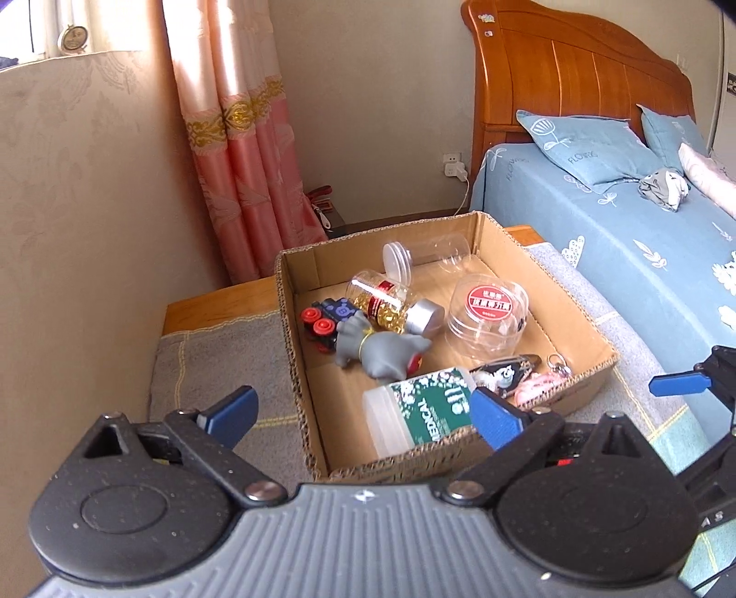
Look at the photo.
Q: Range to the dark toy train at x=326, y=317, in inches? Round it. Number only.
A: 13
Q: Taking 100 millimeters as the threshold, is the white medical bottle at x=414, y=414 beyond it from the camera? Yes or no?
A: Yes.
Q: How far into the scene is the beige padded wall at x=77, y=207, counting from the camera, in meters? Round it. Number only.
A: 0.22
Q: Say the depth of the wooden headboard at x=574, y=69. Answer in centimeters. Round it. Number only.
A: 96
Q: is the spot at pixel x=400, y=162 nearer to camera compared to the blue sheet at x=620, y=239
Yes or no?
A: No.
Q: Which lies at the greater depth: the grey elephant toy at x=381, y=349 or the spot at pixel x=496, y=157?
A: spot at pixel x=496, y=157
